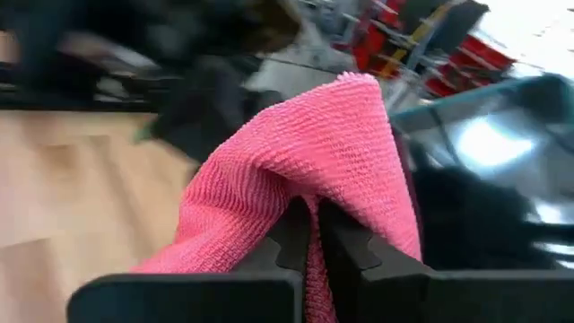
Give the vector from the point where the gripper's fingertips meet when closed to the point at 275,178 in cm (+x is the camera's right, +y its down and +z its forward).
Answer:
(-1.4, -1.3, -1.9)

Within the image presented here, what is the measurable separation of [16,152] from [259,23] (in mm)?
324

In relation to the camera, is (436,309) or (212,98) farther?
(212,98)

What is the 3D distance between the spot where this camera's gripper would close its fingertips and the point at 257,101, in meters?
0.105

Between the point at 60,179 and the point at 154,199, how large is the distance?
3.97 inches

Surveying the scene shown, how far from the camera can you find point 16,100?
1.168 ft

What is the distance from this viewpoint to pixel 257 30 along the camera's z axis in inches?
7.44

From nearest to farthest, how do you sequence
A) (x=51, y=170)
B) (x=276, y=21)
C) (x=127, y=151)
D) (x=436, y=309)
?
1. (x=436, y=309)
2. (x=276, y=21)
3. (x=51, y=170)
4. (x=127, y=151)

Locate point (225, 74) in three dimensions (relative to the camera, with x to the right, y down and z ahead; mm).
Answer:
(-33, -48, 159)

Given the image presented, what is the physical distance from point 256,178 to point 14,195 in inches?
13.08

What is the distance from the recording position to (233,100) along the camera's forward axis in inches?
6.44

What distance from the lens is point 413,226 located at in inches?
3.48

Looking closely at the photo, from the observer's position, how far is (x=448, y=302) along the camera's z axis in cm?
3.6

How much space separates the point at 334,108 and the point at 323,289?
51 mm

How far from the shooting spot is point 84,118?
403mm

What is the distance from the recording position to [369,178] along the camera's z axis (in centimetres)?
8.2

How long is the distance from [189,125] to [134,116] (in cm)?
34.7

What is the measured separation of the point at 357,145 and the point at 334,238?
0.087 feet

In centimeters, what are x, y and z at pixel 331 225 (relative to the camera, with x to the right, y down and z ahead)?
(1.3, 1.8, 8.1)

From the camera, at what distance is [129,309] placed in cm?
3.6

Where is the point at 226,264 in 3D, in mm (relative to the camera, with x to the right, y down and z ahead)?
(-17, 29, 84)

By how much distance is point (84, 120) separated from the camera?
1.317ft

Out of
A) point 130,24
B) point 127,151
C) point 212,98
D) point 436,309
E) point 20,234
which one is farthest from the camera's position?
point 127,151

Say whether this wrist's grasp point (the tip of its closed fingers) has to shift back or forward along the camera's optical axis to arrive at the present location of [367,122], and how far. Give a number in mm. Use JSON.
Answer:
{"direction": "back", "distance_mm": 25}

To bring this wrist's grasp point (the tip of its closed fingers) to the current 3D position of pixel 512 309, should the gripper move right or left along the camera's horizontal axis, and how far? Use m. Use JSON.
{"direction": "right", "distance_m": 0.018}

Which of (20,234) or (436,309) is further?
(20,234)

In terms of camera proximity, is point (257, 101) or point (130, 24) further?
point (257, 101)
